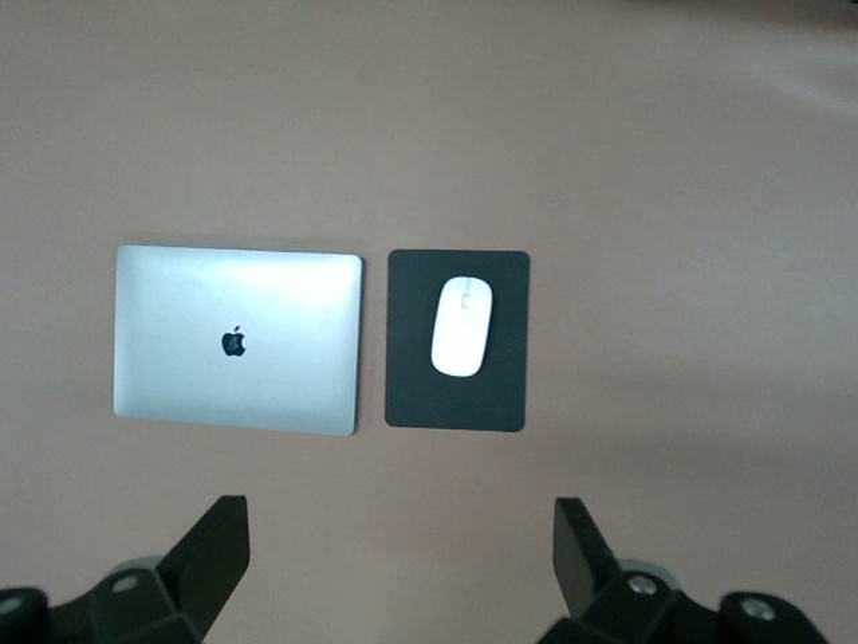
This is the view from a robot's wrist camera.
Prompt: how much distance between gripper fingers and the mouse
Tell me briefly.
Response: Distance is 43.6 centimetres.

